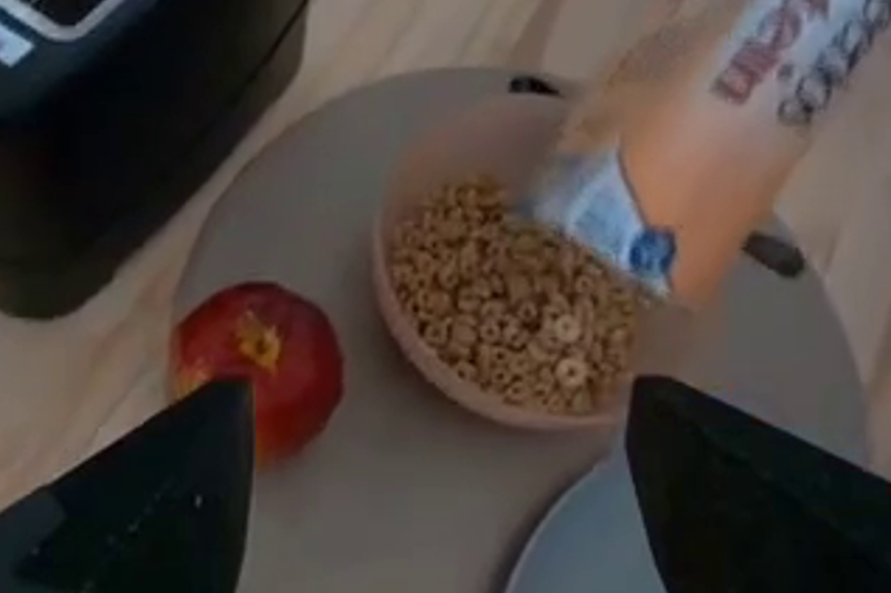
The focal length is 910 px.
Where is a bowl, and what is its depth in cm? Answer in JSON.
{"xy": [490, 141], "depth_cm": 47.8}
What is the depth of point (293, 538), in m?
0.420
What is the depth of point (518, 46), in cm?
56.8
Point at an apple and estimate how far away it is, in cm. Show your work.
Location: (259, 338)
Edge pixels: (193, 309), (327, 416)
Apparent size = √((327 − 193)² + (416 − 309)²) = 171 px
Physical size ≈ 7.1 cm
Distance = focal length × physical size ÷ apparent size = 910 × 7.1 ÷ 171 = 37.8 cm
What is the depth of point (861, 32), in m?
0.221
